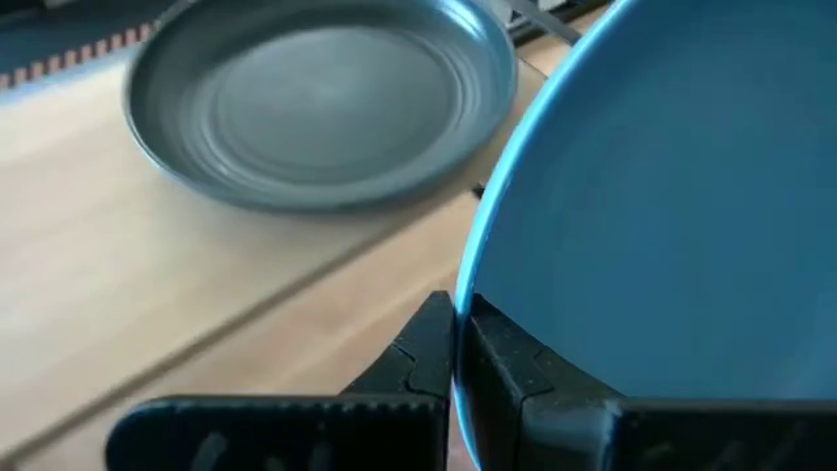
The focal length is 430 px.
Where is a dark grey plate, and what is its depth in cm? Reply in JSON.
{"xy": [311, 104], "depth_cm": 22.3}
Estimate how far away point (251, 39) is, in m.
0.243
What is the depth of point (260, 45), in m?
0.243
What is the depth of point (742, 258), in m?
0.130
